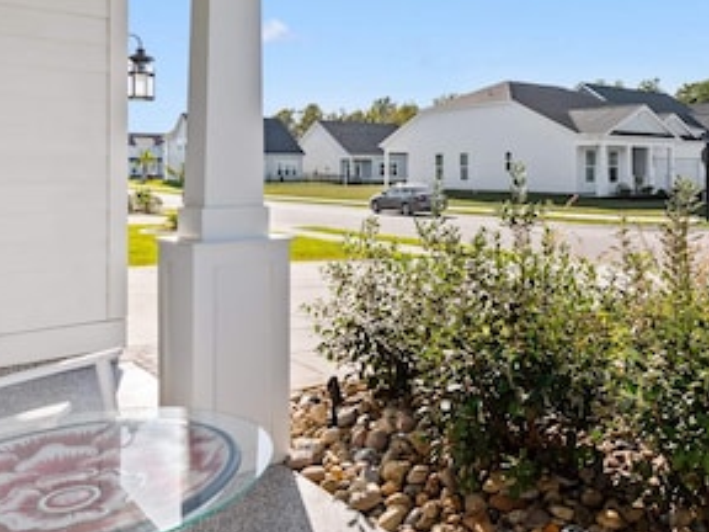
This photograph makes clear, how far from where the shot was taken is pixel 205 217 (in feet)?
9.08

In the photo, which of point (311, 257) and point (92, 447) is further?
point (311, 257)

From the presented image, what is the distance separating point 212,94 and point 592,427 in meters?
1.78

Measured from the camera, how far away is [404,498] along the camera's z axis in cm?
246

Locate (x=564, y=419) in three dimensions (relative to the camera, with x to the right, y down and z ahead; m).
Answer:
(0.65, 0.47, 2.17)

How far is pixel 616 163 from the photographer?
15.4 meters

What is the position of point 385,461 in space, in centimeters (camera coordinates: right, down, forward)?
(14, 69, 270)

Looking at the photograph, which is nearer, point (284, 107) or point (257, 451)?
point (257, 451)

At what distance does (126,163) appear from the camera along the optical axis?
463 cm

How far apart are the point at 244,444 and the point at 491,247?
4.03ft

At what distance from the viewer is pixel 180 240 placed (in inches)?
110

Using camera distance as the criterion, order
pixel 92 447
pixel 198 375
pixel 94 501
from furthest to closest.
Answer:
pixel 198 375, pixel 92 447, pixel 94 501

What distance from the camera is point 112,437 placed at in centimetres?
183

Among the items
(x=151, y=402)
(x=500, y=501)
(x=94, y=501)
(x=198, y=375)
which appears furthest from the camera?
(x=151, y=402)

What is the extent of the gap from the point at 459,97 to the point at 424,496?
1726 centimetres

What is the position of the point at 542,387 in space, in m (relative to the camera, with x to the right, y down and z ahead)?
(0.57, 0.36, 2.13)

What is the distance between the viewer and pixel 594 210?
2958mm

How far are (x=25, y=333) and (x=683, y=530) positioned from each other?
3.78m

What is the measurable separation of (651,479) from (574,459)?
0.87 ft

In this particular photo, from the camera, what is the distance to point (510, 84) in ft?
56.4

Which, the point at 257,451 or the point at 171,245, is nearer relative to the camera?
the point at 257,451

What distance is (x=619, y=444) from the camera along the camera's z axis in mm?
2295

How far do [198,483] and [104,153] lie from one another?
350 centimetres
